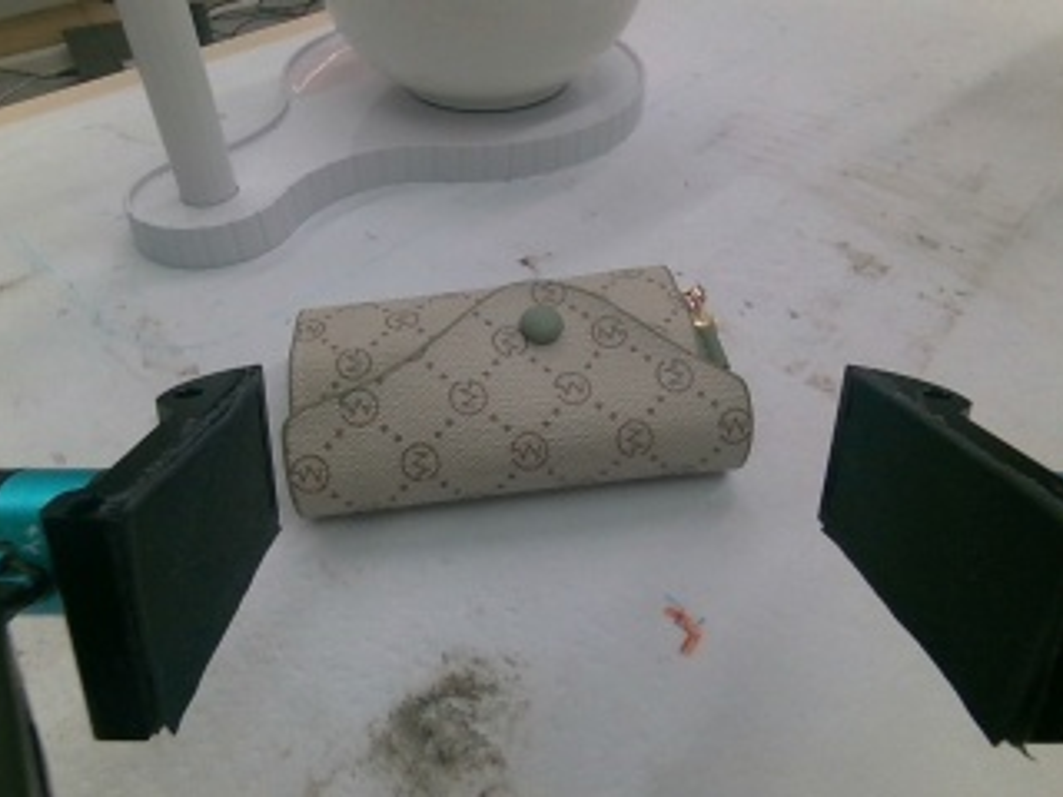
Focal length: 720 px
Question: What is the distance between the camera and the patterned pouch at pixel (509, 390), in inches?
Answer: 6.4 inches

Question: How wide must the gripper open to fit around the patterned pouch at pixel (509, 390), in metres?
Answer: 0.051 metres

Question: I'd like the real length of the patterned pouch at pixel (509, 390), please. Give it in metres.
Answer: 0.101 metres

